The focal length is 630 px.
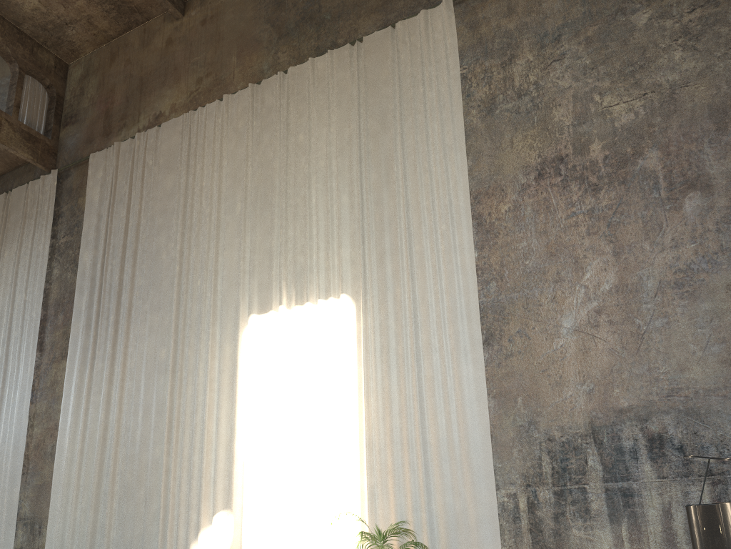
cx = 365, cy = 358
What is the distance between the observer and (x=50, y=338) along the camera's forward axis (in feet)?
39.4

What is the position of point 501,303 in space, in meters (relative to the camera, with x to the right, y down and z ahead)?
(1.70, -0.70, 7.84)

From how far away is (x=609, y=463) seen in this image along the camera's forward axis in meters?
6.82

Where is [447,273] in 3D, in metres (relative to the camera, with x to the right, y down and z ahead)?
(1.07, -1.11, 8.11)

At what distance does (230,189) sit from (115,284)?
277cm

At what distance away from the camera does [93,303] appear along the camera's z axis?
11.5 metres

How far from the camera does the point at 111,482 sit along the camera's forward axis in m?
10.0

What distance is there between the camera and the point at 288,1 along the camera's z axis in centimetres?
1108

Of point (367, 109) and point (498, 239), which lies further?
point (367, 109)

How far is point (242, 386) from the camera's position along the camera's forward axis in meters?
9.32

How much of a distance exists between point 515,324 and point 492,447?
1.53 meters

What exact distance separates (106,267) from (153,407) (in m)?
3.09

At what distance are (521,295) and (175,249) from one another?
19.8 ft

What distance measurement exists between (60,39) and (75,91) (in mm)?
1047

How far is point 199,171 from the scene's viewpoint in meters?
10.8

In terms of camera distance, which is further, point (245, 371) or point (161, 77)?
point (161, 77)

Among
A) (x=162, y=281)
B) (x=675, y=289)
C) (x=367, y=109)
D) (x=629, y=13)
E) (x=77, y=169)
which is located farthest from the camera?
(x=77, y=169)

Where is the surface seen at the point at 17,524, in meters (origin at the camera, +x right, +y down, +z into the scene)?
(-6.21, 2.94, 11.20)

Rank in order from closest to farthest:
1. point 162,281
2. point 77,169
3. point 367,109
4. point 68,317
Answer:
1. point 367,109
2. point 162,281
3. point 68,317
4. point 77,169

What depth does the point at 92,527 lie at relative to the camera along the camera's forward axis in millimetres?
10026

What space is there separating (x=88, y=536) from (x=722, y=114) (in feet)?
34.6

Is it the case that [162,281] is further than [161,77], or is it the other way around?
[161,77]

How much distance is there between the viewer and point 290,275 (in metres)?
9.40
